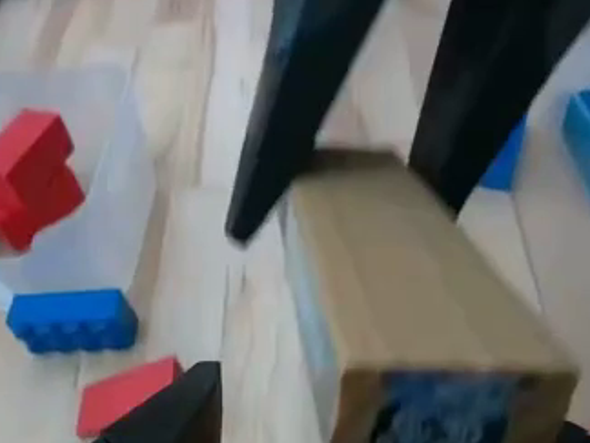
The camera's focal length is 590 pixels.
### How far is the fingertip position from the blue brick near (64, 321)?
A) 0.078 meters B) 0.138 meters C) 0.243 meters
C

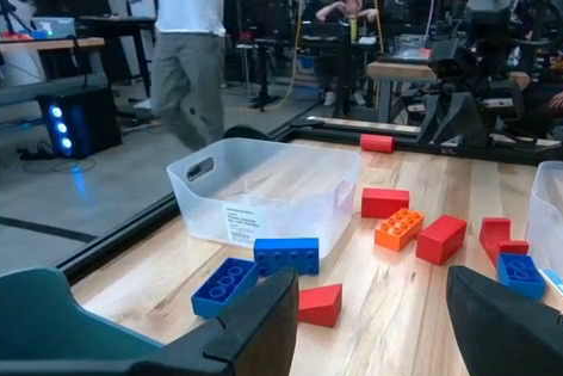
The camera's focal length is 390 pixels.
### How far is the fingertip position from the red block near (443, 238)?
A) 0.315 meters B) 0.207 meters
A

